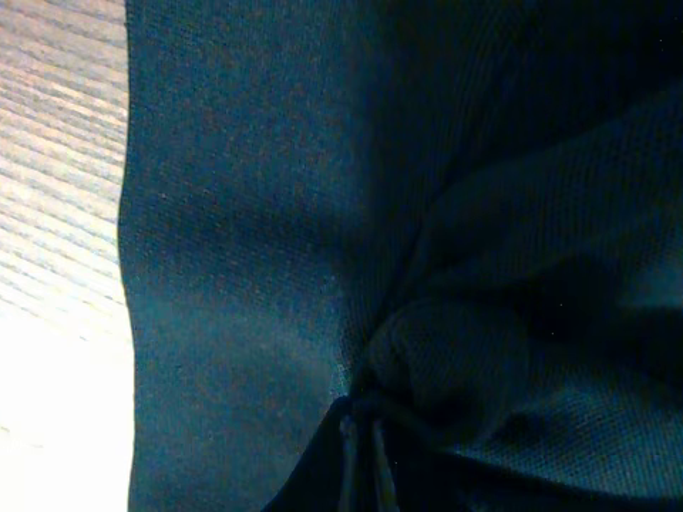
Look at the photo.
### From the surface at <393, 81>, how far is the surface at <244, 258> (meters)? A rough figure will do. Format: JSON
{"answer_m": 0.05}

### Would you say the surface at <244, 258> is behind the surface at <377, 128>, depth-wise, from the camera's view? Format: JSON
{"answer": true}

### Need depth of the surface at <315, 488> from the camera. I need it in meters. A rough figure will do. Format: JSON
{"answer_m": 0.06}

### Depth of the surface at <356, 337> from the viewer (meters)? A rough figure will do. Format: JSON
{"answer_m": 0.11}

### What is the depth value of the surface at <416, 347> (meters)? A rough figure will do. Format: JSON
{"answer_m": 0.10}

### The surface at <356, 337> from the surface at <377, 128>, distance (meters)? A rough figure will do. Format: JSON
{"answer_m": 0.05}

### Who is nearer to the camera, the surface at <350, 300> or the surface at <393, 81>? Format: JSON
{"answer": "surface at <393, 81>"}

